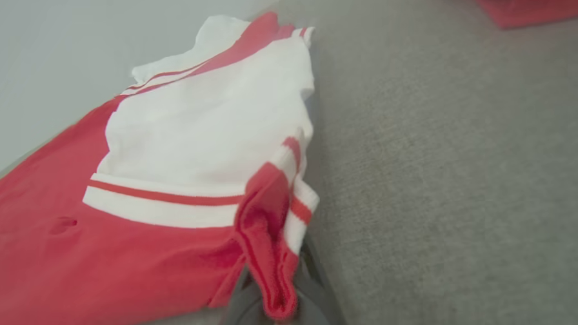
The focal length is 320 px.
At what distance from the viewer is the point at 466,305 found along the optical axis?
77 millimetres

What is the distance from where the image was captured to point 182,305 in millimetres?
112

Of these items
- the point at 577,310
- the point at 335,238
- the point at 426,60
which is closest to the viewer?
the point at 577,310

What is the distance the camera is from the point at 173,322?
113 mm

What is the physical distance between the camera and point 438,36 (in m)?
0.16

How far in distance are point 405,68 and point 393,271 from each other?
0.314 feet

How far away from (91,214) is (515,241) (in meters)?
0.19

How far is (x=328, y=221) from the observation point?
0.11 meters

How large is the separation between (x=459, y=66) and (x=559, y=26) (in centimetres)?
3.8

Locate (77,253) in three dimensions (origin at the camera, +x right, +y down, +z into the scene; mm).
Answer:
(-105, 44, 149)

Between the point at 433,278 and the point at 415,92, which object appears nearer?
the point at 433,278

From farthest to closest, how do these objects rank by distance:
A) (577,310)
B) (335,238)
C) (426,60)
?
1. (426,60)
2. (335,238)
3. (577,310)

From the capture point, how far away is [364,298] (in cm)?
8.9

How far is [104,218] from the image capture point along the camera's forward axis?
16.0cm

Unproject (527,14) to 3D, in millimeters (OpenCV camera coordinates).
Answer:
(93, -57, 134)

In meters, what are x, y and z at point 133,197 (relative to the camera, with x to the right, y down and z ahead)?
(-0.079, 0.018, 0.158)

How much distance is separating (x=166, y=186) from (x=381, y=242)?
10.5 centimetres

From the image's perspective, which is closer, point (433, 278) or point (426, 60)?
point (433, 278)

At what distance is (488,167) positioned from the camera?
10.0cm

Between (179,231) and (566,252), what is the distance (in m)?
0.13

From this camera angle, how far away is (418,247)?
93 millimetres

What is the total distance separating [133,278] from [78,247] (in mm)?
54

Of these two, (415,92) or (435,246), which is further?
(415,92)
